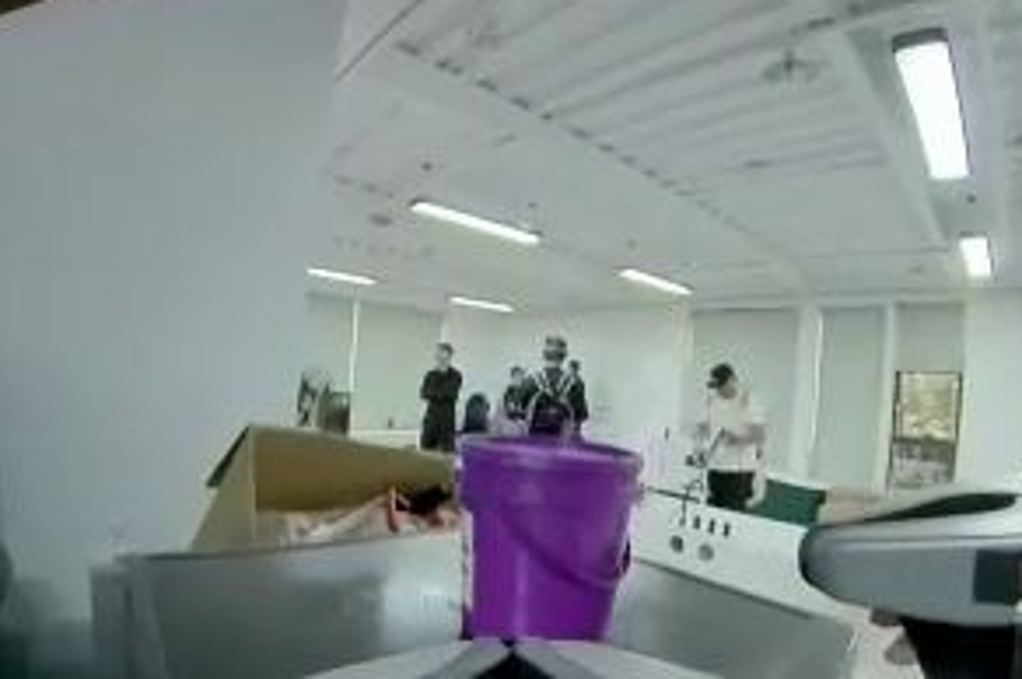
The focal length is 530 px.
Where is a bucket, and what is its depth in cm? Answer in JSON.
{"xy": [551, 533], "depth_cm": 39.4}
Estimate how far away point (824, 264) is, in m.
4.58
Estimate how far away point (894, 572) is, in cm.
15.0
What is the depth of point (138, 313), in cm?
121.4
